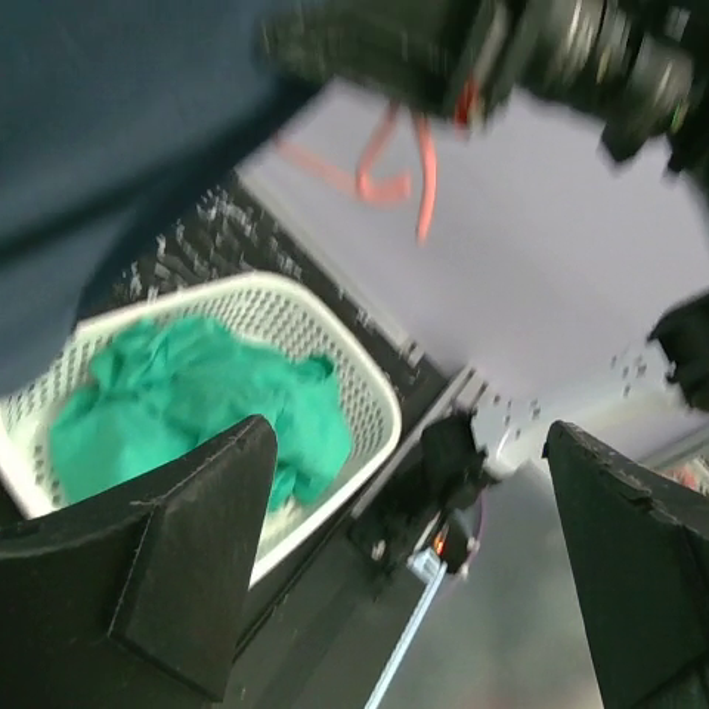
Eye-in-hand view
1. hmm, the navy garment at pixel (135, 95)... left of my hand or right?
left
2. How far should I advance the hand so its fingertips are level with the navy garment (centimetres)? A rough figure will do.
15 cm
